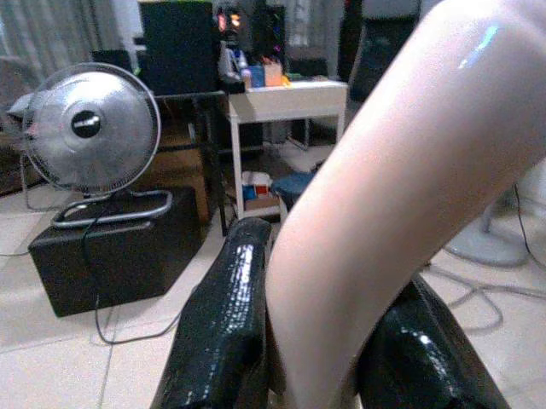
**Question:** how far away is the spot at pixel (x=121, y=73) from the camera in this shot
Use cm. No need to be exact. Answer in JSON.
**Answer:** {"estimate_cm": 104}

**Question:** What's nearer the camera in this picture, the spot at pixel (x=261, y=292) or the spot at pixel (x=238, y=91)? Answer in JSON.
**Answer:** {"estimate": "spot at pixel (x=261, y=292)"}

**Question:** Quick one: depth of the spot at pixel (x=144, y=141)? Use cm. No need to be exact. Answer in JSON.
**Answer:** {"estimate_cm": 104}

**Question:** Determine whether the spot at pixel (x=66, y=222) is located at a distance greater than 230 cm from the camera. Answer in JSON.
**Answer:** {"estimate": false}

